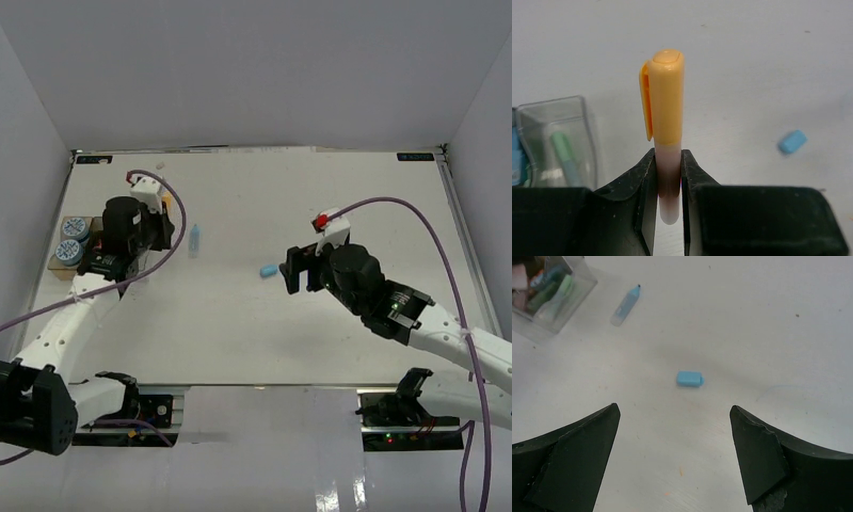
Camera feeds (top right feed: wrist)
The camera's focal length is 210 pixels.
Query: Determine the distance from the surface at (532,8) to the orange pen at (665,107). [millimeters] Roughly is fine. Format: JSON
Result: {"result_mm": 413}
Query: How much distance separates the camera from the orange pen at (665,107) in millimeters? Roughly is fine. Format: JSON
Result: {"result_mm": 91}
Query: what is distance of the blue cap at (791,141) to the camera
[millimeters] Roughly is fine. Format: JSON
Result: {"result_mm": 332}
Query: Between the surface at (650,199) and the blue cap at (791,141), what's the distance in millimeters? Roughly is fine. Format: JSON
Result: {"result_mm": 307}
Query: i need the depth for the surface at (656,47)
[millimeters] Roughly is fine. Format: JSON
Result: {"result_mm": 361}
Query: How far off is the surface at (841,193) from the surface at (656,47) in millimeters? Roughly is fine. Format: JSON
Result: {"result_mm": 389}
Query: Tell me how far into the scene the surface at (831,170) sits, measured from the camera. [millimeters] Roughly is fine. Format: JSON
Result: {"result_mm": 341}
